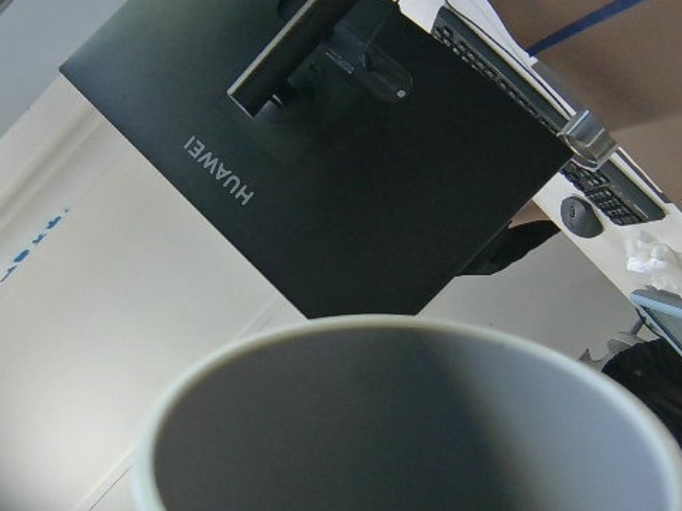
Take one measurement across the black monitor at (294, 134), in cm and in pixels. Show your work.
Real size ≈ 31.1 cm
Opposite edges: (209, 220), (409, 20)
Size in the image = √((409 - 209)² + (220 - 20)²) = 283 px
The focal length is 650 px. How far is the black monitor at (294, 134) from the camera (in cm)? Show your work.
Depth = focal length × real size / size in the image = 650 × 31.1 / 283 = 71.4 cm
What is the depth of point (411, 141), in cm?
69.1
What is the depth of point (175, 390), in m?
0.123
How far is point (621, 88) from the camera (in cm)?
56.8
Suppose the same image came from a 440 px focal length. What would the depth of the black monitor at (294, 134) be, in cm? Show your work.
Depth = focal length × real size / size in the image = 440 × 31.1 / 283 = 48.4 cm
